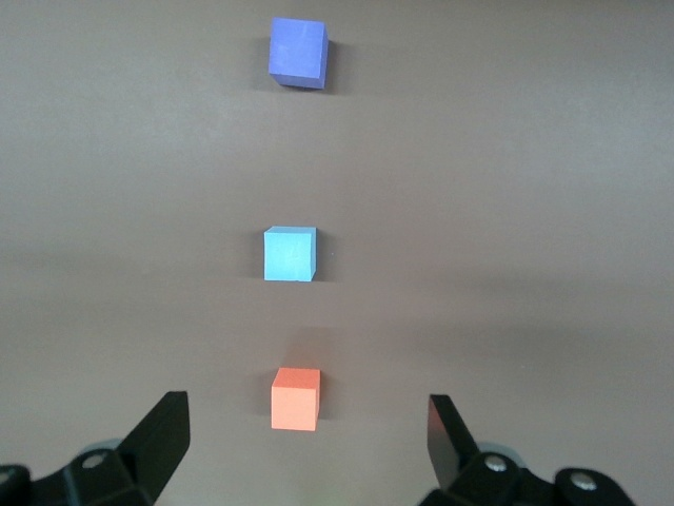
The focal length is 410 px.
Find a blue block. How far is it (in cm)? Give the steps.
Pixel: (290, 255)
Edge pixels: (263, 254), (316, 254)
Size in the image = 316 - 263 = 53 px
Real size ≈ 6.5 cm
Distance from the camera = focal length · real size / size in the image = 410 · 6.5 / 53 = 50.3 cm
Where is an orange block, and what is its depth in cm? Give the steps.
Pixel: (296, 399)
Edge pixels: (293, 430), (297, 368)
Size in the image = √((297 - 293)² + (430 - 368)²) = 62 px
Real size ≈ 8.4 cm
Distance from the camera = focal length · real size / size in the image = 410 · 8.4 / 62 = 55.5 cm
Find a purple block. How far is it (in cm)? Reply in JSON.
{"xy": [299, 53], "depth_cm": 46.2}
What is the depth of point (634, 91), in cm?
51.1
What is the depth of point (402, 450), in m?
0.621
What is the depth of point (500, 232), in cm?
55.2
